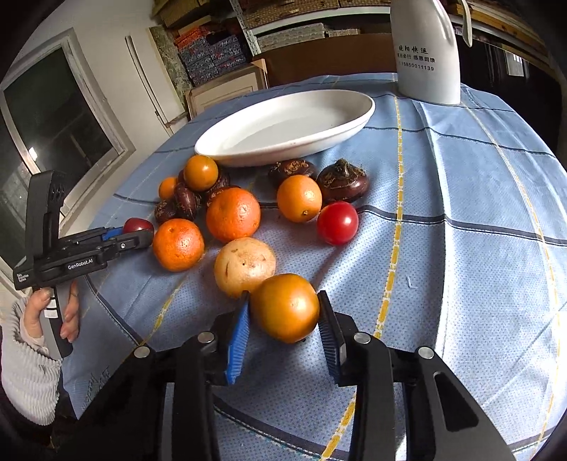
### Find the depth of pixel <262, 135>. Roughly is fine. Spell it out.
Twelve inches.

### For this image, is pixel <179, 268> less than 20 inches away from the camera? Write 1 for yes and 0 for no.
1

### How far do you reckon pixel <179, 268> is from pixel <298, 206>? Roughly is fine. Spell it out.
Four inches.

### which of pixel <213, 286> and pixel <345, 366> does the camera see from farther away
Pixel <213, 286>.

### Distance of pixel <173, 311> from the lens? Roughly is fine. Spell it out.
Six inches.

### Could you estimate how far pixel <298, 206> is from the camera? Roughly is fine. Spell it out.
Six inches.

